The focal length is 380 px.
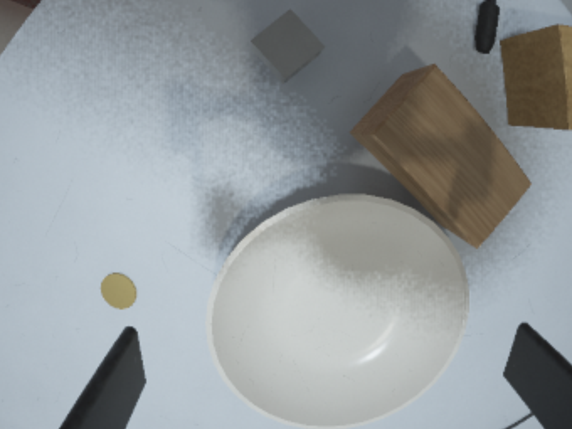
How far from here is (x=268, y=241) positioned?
7.32 inches

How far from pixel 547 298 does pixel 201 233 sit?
0.24 metres

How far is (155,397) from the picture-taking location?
22.9 cm

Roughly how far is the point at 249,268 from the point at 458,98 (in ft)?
0.42

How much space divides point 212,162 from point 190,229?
38 mm

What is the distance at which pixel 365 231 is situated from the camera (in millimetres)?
197

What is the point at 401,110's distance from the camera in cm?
14.9

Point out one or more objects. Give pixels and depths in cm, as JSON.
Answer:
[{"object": "block", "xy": [443, 153], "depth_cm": 15.4}, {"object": "cube", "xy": [286, 46], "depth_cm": 16.1}, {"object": "plug", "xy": [488, 14], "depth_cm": 17.1}, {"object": "bowl", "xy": [337, 312], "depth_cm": 21.4}, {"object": "coin", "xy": [118, 291], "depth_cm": 20.8}]

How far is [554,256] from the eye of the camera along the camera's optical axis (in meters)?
0.22

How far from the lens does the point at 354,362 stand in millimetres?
221

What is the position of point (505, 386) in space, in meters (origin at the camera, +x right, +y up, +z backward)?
(0.170, -0.128, -0.241)

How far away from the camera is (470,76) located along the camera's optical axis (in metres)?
0.19

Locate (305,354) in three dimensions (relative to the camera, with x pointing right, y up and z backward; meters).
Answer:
(0.012, -0.083, -0.219)

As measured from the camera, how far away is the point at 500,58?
0.19 m
